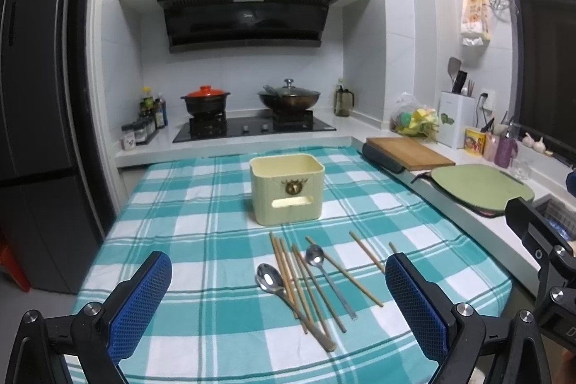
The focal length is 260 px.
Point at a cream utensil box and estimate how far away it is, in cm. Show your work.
Position in the image: (286, 184)
Endpoints: (252, 192), (323, 186)
Span in pixels = sqrt((323 - 252)^2 + (192 - 186)^2) = 71 px
Actual span: about 16.1 cm
Distance from the camera = focal length * actual span / span in pixels = 260 * 16.1 / 71 = 59.0 cm
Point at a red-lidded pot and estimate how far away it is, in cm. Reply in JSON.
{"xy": [204, 102], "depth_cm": 113.2}
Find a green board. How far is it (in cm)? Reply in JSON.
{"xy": [487, 188], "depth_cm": 56.2}
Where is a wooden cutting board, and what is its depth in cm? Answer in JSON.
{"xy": [415, 156], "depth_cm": 77.5}
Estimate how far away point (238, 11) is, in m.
1.11
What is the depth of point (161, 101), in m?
1.31
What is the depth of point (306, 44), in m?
1.42
